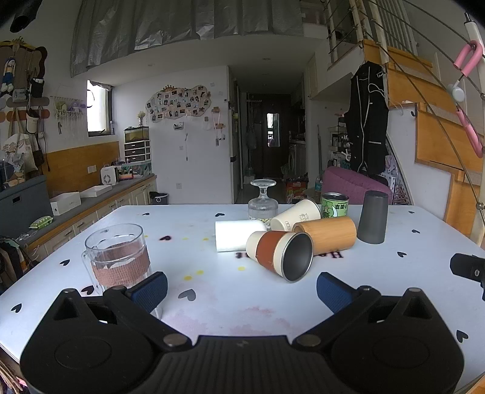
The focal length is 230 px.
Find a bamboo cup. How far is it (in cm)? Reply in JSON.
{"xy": [329, 235], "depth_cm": 41.3}
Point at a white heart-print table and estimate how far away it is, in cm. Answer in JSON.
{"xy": [212, 303], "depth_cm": 32.2}
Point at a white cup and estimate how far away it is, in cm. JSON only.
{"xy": [238, 235], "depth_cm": 43.9}
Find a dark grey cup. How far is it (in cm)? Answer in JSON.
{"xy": [373, 217], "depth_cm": 45.7}
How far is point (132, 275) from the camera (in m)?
0.233
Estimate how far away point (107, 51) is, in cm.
152.5
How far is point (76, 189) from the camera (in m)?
2.064
